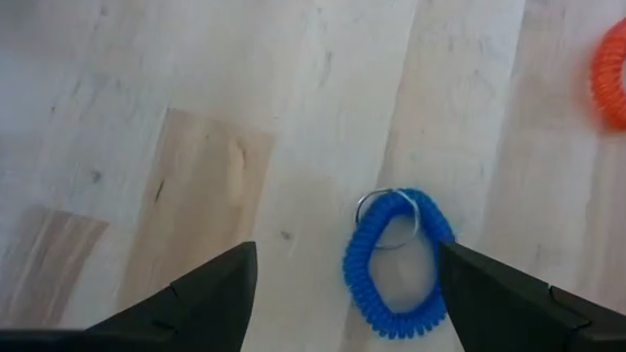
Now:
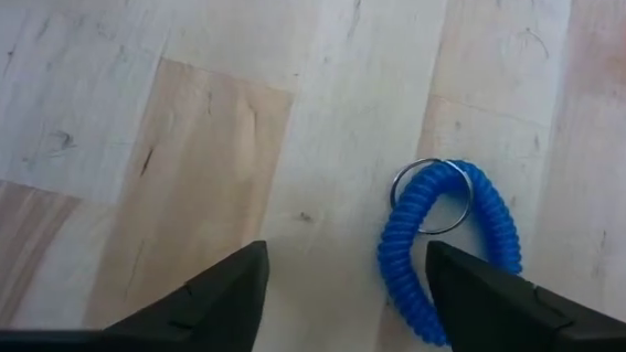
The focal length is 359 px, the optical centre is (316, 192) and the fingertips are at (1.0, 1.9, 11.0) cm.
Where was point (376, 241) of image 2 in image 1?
[342, 255]
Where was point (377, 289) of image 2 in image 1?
[343, 294]
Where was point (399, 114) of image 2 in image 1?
[362, 150]
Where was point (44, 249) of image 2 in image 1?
[82, 263]
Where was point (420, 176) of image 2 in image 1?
[377, 203]
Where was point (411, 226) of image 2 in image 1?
[368, 244]
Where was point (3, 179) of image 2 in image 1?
[50, 207]
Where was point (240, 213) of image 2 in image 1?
[232, 232]
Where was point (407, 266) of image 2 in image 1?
[366, 275]
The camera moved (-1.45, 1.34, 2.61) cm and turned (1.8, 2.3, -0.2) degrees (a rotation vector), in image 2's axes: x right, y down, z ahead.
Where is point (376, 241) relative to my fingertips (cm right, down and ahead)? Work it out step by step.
Same point in image 1: (342, 255)
Lens distortion: small
Without the rotation = (342, 255) rotated by (-1.8, -2.3, 0.2) degrees = (327, 267)
Disparity in x = 327 - 376 = -49 px
Pixels from centre = 327 - 316 = 11 px
Depth = (focal length * move right - pixels from centre * move ahead) / disparity = (359 * (-1.45) - 11 * 2.61) / (-49) = (-520.55 - 28.71) / (-49) = -549.26 / (-49) = 11.2 cm
Right of the camera = (x - centre x) * depth / focal length = (376 - 316) * 11.2 / 359 = 1.9 cm
Down from the camera = (y - centre y) * depth / focal length = (241 - 192) * 11.2 / 359 = 1.5 cm
Offset = (right, down, depth) - fingertips = (1.9, 1.5, 11.2) - (1.0, 1.9, 11.0) = (0.9, -0.4, 0.2) cm
Between the fingers? yes
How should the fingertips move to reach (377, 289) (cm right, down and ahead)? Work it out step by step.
Same point in image 1: (343, 294)
Lens distortion: small
Without the rotation = (343, 294) rotated by (-1.8, -2.3, 0.2) degrees = (328, 306)
Disparity in x = 328 - 377 = -49 px
Pixels from centre = 328 - 316 = 12 px
Depth = (focal length * move right - pixels from centre * move ahead) / disparity = (359 * (-1.45) - 12 * 2.61) / (-49) = (-520.55 - 31.32) / (-49) = -551.87 / (-49) = 11.3 cm
Right of the camera = (x - centre x) * depth / focal length = (377 - 316) * 11.3 / 359 = 1.9 cm
Down from the camera = (y - centre y) * depth / focal length = (289 - 192) * 11.3 / 359 = 3.1 cm
Offset = (right, down, depth) - fingertips = (1.9, 3.1, 11.3) - (1.0, 1.9, 11.0) = (0.9, 1.2, 0.3) cm
Between the fingers? maybe
